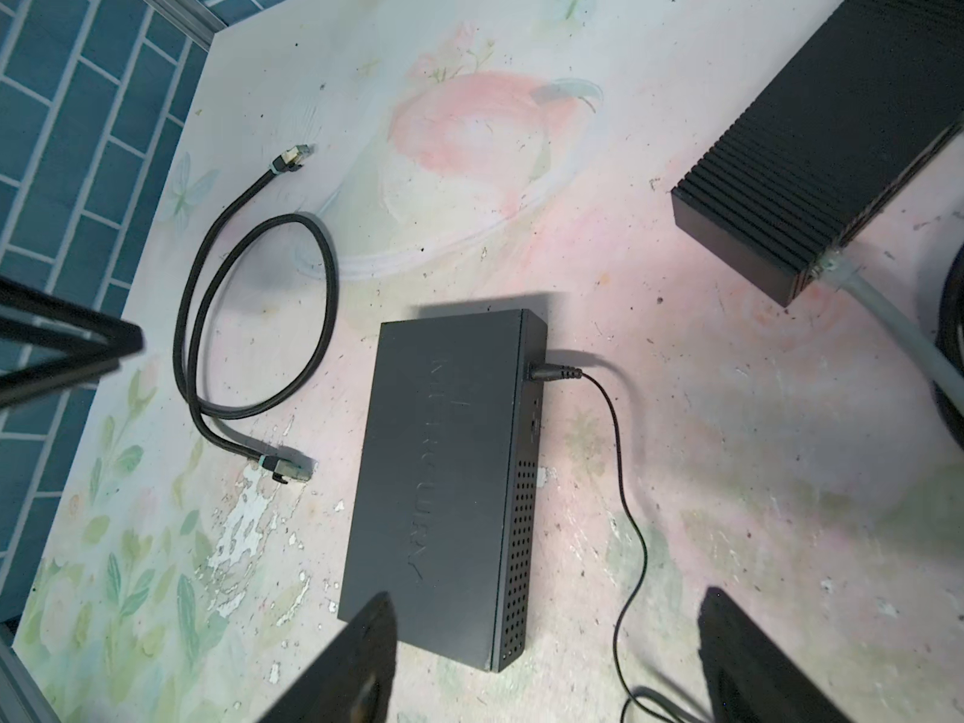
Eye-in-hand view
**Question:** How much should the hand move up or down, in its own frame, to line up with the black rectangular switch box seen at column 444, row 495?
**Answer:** Down: 2.2 in.

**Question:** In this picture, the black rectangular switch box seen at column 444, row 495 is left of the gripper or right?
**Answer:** Left.

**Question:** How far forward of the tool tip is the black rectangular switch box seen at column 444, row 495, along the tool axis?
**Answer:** 3.9 in.

